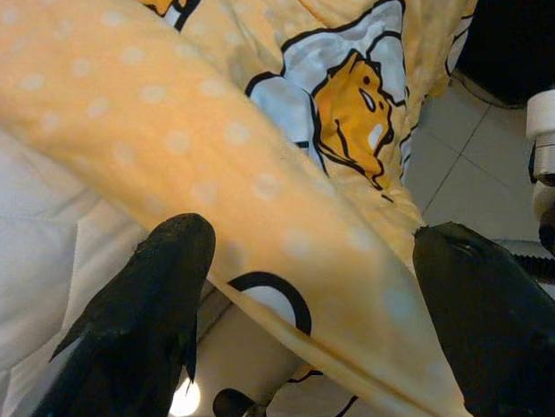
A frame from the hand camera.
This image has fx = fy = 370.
**Now determine: point 227,184 or point 443,316, which is farther from the camera?**
point 227,184

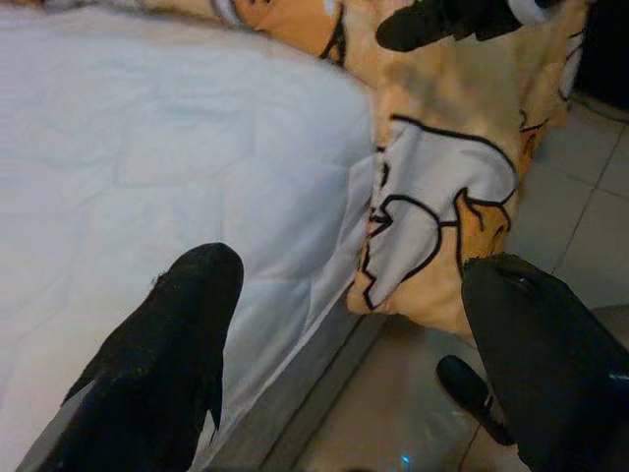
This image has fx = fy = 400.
**Now determine: point 110,175 or point 447,412, which is farther from the camera?**
point 447,412

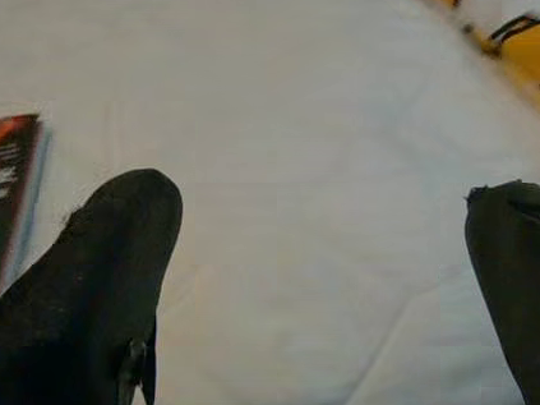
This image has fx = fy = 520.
**Now determine: point 536,7 or point 245,331, which is farther from the camera?**
point 536,7

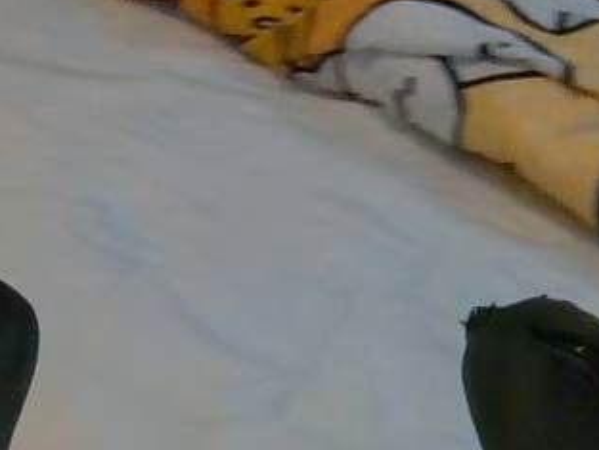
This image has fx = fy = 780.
**Now determine: point 52,207 or point 536,305, which is farther from the camera?**
point 52,207

